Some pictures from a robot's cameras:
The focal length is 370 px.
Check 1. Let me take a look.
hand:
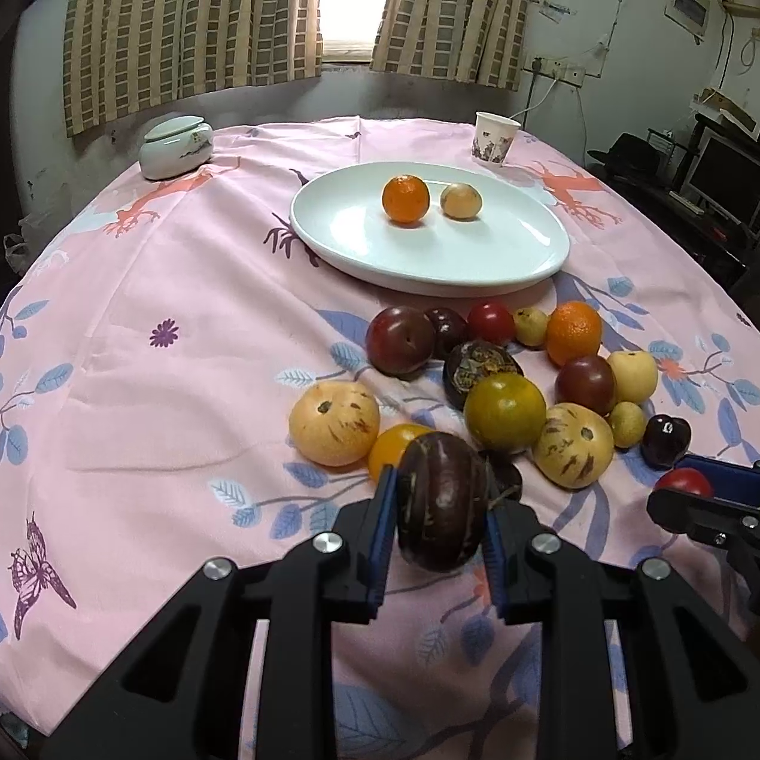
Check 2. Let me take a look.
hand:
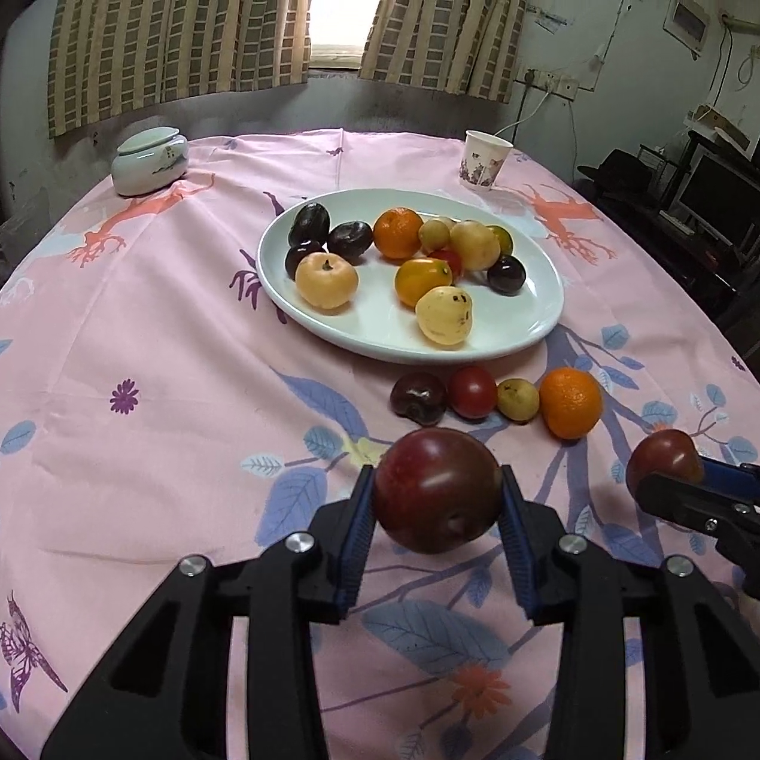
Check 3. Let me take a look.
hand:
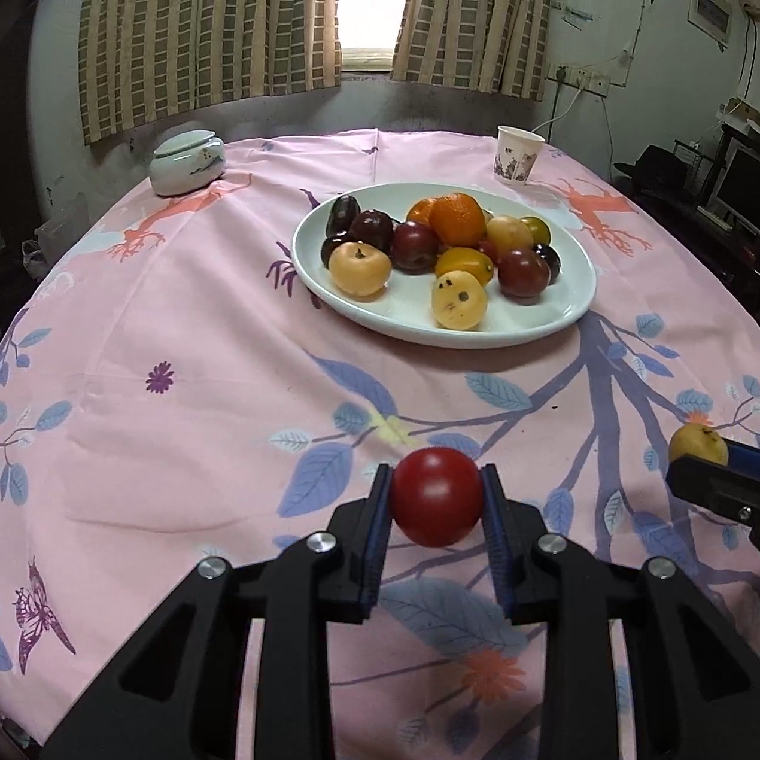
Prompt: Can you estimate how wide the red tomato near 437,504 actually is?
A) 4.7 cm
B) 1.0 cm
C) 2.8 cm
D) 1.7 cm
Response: C

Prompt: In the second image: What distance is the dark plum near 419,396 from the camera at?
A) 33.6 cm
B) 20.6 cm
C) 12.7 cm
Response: B

